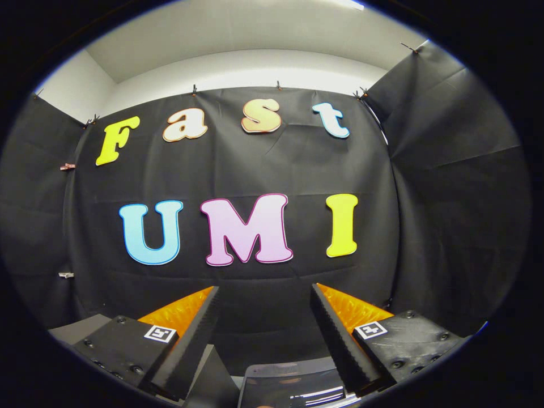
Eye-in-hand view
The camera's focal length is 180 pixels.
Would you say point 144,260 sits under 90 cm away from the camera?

Yes.

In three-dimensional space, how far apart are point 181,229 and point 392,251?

99.7 cm.

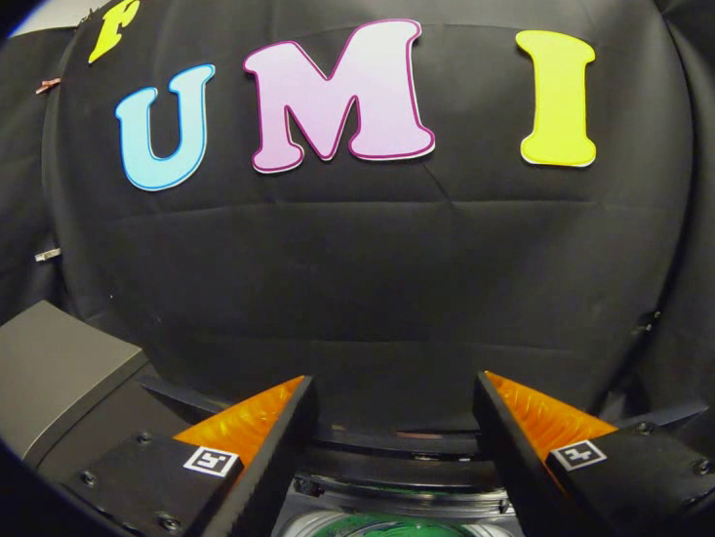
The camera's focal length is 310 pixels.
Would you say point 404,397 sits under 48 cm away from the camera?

No.

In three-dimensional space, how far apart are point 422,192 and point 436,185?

3.0 cm.

